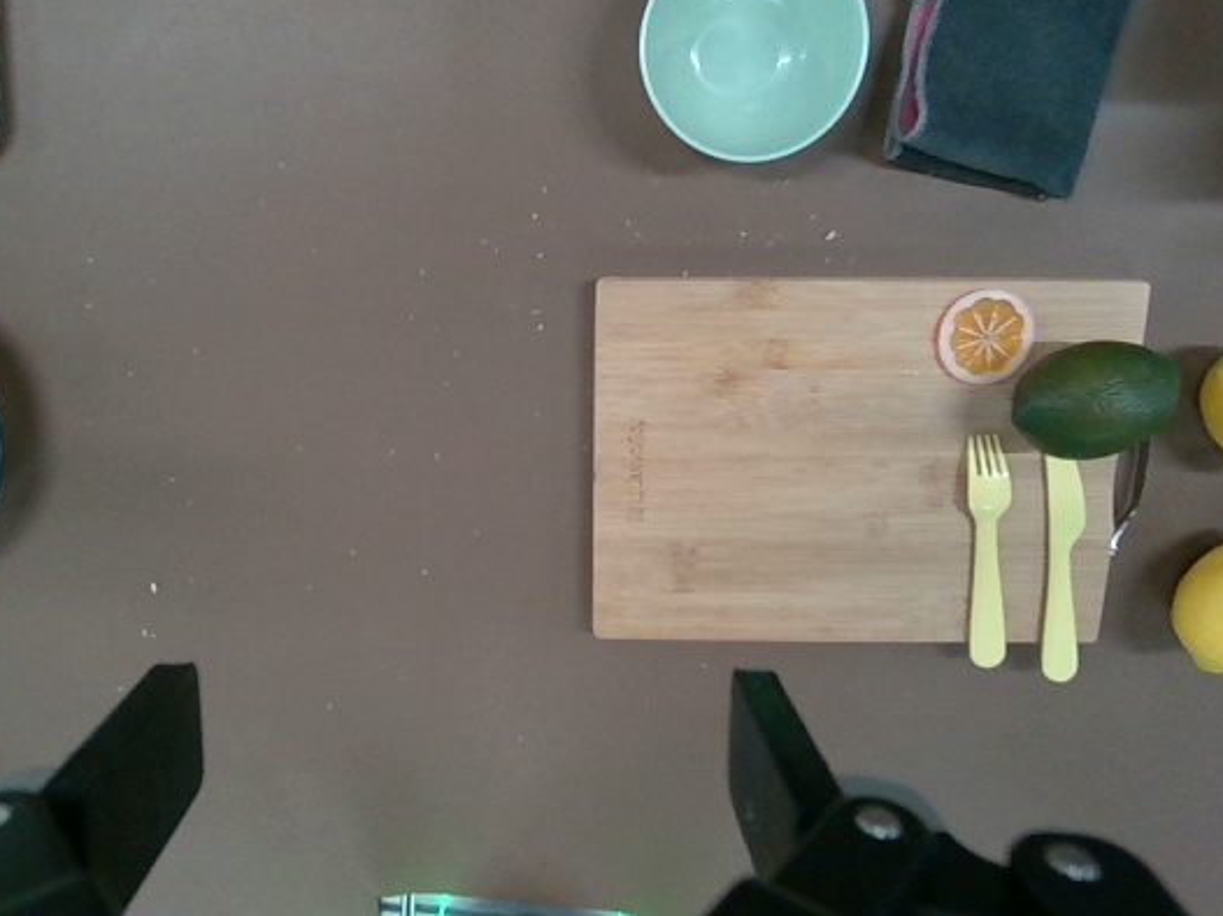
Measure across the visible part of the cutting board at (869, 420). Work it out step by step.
Actual size ~ 23.6 cm
Endpoints: (868, 640), (870, 279)
Size in the image = sqrt((870 - 868)**2 + (640 - 279)**2) = 361 px
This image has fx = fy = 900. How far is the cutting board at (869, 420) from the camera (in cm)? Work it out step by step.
Depth = focal length * actual size / size in the image = 900 * 23.6 / 361 = 58.8 cm
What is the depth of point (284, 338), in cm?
57.3
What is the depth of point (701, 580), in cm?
58.0
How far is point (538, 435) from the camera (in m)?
0.58
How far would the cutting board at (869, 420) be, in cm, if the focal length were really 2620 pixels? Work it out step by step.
Depth = focal length * actual size / size in the image = 2620 * 23.6 / 361 = 171.3 cm
